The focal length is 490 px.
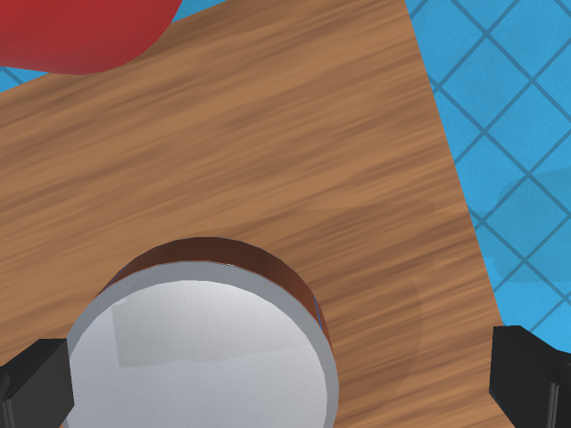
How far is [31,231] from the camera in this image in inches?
6.57

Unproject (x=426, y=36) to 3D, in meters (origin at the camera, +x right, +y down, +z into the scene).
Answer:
(0.045, -0.057, 0.156)

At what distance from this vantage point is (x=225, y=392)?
5.64 inches

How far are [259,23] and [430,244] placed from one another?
0.307ft

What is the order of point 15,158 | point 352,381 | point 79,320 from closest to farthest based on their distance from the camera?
point 79,320, point 15,158, point 352,381

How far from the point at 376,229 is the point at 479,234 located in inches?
1.43

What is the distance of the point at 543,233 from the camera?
17.2cm

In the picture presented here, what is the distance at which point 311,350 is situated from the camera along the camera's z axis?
14.1cm

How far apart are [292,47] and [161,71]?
0.04 m

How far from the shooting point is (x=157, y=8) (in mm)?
133

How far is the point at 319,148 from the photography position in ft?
0.54

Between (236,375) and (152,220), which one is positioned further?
(152,220)

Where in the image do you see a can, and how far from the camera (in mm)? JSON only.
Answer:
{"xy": [202, 344], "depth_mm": 140}

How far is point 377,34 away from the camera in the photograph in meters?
0.16

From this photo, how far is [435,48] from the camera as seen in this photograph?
15.7 centimetres

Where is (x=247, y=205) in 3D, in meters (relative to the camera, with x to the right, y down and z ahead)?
(-0.013, -0.003, 0.167)

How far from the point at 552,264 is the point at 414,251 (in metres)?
0.05

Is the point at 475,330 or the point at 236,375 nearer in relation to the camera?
the point at 236,375
